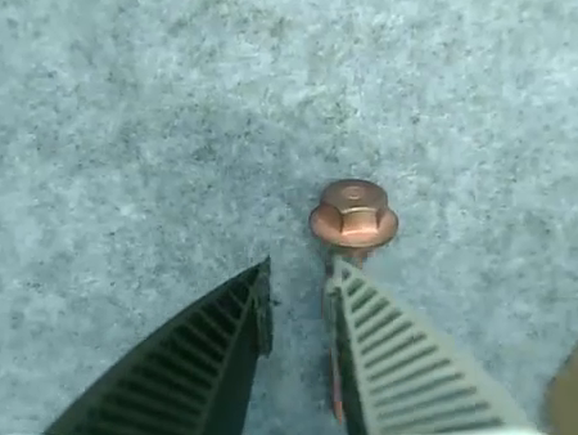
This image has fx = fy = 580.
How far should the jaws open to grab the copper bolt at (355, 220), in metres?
0.018 metres
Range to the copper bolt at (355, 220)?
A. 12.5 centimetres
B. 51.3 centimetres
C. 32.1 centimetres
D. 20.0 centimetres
A
